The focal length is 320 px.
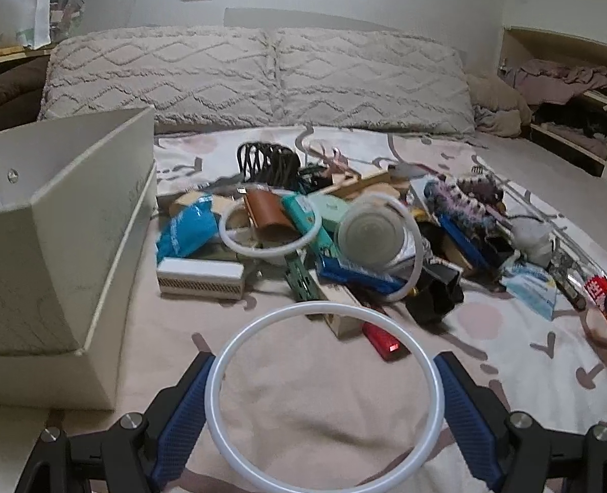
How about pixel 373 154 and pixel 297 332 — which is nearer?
pixel 297 332

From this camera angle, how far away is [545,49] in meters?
1.053

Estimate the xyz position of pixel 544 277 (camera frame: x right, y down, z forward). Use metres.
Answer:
(0.237, 0.025, 0.242)

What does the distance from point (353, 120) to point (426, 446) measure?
81.5 cm

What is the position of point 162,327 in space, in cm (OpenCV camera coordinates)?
(-9.4, 5.1, 18.8)

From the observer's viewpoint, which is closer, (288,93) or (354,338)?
(354,338)

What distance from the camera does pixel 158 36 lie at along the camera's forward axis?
0.637m

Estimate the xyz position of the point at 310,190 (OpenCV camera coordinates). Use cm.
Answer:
(0.7, -6.4, 35.4)

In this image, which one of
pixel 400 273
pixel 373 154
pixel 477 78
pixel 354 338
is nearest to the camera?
pixel 354 338

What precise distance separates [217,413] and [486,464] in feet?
0.260

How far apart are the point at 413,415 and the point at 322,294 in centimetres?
9.9

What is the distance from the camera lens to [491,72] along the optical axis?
4.251 feet

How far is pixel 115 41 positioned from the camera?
23.12 inches

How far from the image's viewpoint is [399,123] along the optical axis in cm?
80.9

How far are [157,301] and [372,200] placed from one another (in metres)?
0.173

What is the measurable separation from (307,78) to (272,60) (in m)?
0.121

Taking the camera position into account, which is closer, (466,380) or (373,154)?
(466,380)

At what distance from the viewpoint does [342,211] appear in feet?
0.892

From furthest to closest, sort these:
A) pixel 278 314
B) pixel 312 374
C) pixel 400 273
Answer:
1. pixel 400 273
2. pixel 312 374
3. pixel 278 314

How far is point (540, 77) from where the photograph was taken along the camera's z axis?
1004 mm

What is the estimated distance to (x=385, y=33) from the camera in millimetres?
836

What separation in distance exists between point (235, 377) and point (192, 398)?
0.085 m

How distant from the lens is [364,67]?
0.803 meters
